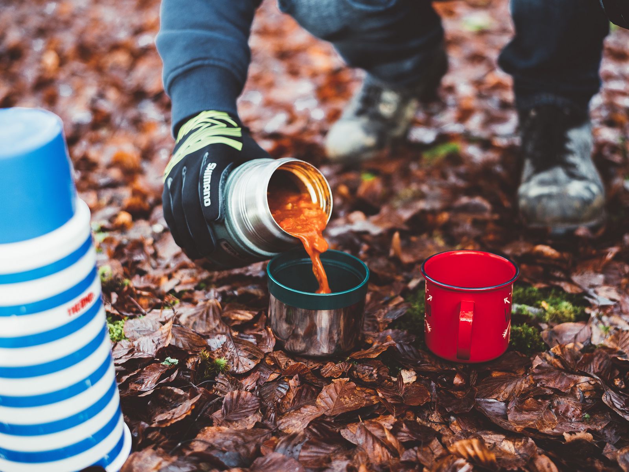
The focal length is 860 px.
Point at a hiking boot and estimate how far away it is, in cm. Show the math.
Position in the image: (559, 172)
Edges: (550, 105), (567, 231)
Span in pixels = √((567 - 550)² + (231 - 105)²) = 127 px
Real span ≈ 15.6 cm
Depth = focal length × real span / span in pixels = 860 × 15.6 / 127 = 105.6 cm
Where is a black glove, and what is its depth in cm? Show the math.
Position in the image: (203, 177)
Edges: (182, 248), (223, 112)
Span in pixels = √((223 - 182)² + (248 - 112)²) = 142 px
Real span ≈ 14.0 cm
Depth = focal length × real span / span in pixels = 860 × 14.0 / 142 = 84.8 cm
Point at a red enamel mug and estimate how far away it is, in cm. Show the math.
Position in the image: (468, 304)
Edges: (467, 362), (470, 251)
Span in pixels = √((470 - 467)² + (362 - 251)²) = 111 px
Real span ≈ 10.3 cm
Depth = focal length × real span / span in pixels = 860 × 10.3 / 111 = 79.8 cm
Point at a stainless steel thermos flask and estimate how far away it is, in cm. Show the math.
Position in the image: (254, 211)
Edges: (213, 266), (305, 162)
Span in pixels = √((305 - 213)² + (266 - 162)²) = 139 px
Real span ≈ 13.1 cm
Depth = focal length × real span / span in pixels = 860 × 13.1 / 139 = 81.1 cm
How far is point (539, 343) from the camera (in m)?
0.84
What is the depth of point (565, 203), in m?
1.02
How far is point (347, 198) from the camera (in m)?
1.12
